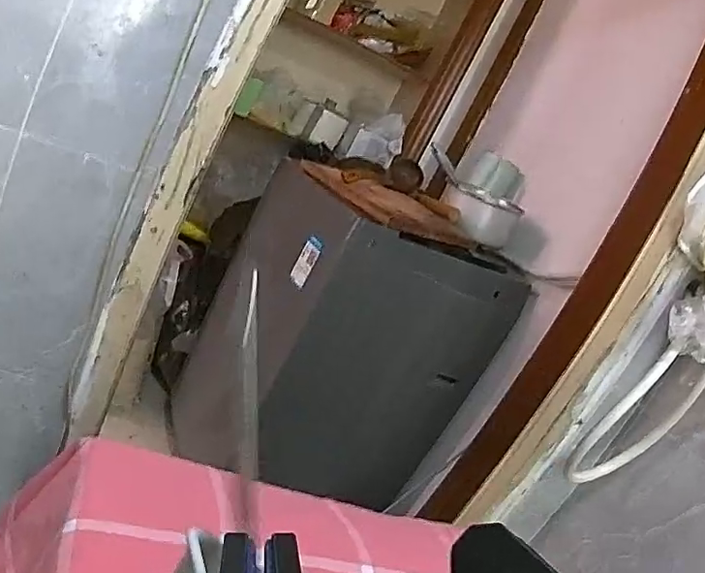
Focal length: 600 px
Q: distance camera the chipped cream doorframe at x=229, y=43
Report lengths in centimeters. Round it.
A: 58 centimeters
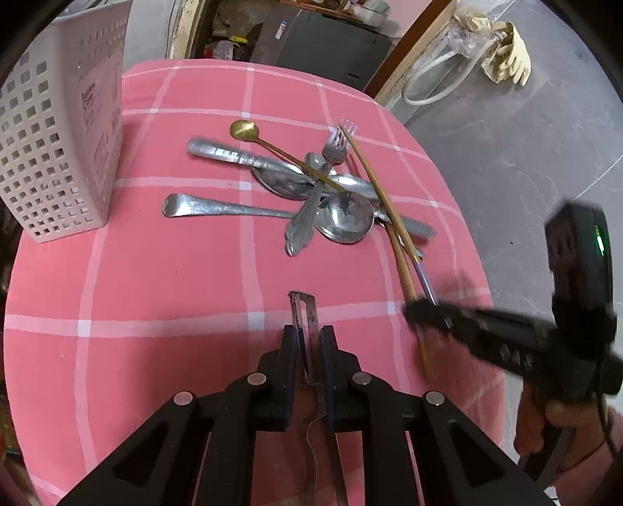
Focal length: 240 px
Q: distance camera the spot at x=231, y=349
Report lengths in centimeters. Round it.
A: 11 centimeters
